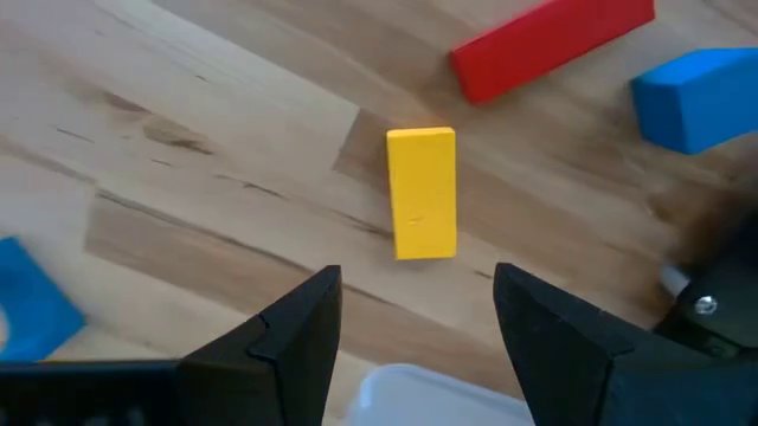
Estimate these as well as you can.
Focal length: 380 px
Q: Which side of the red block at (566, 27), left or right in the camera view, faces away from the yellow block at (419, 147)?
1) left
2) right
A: 2
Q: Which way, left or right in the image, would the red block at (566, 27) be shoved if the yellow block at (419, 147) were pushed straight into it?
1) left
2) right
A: 2
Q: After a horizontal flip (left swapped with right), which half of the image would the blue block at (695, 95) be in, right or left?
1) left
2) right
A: 1
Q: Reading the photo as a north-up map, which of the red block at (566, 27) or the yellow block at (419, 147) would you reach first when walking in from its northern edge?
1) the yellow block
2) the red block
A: 2
